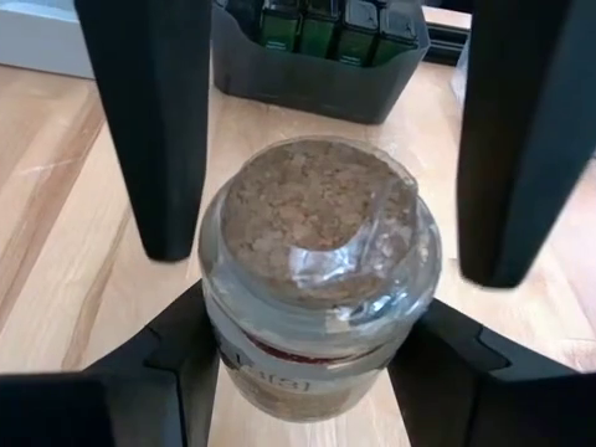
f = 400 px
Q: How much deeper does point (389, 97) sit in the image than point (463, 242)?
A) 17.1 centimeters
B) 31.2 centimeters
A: B
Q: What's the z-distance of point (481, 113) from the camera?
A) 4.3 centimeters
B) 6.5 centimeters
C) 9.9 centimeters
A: B
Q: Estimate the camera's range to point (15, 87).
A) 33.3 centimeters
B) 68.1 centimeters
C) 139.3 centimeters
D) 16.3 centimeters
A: A
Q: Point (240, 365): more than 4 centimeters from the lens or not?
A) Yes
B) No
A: A
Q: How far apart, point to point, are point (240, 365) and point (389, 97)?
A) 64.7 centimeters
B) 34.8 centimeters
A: B
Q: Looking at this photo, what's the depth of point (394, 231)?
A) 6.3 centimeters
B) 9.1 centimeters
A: A
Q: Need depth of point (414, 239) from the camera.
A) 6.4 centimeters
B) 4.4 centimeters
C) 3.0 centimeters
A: A
